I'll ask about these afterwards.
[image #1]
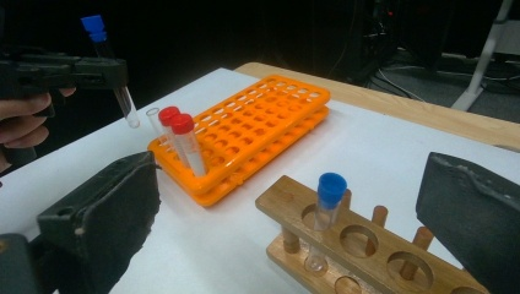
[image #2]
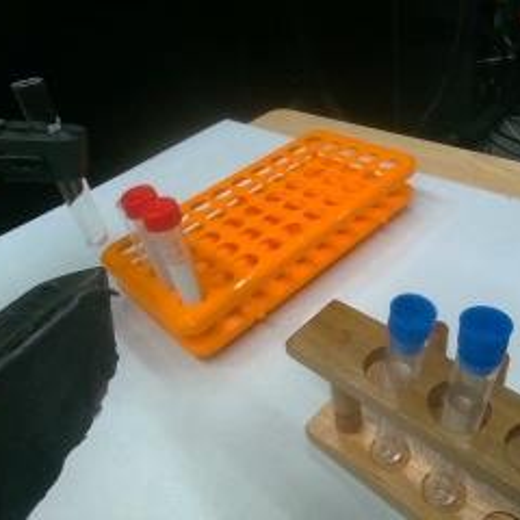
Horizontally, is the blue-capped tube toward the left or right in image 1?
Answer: left
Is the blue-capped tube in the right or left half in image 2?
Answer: right
